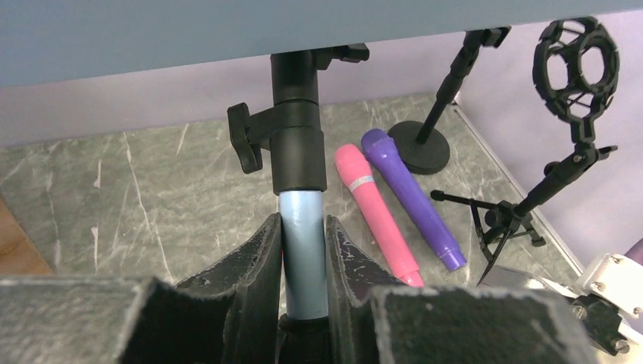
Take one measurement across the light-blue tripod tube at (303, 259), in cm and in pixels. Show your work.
Actual size ≈ 5.1 cm
Opposite edges: (300, 190), (307, 319)
Size in pixels = √((307 - 300)² + (319 - 190)²) = 129 px
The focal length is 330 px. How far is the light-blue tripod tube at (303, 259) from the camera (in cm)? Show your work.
Distance = focal length · actual size / size in pixels = 330 · 5.1 / 129 = 13.0 cm
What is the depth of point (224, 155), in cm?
49.4
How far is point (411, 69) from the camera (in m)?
0.59
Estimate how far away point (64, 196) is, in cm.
42.2
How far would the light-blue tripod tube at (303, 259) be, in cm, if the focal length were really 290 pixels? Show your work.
Distance = focal length · actual size / size in pixels = 290 · 5.1 / 129 = 11.5 cm
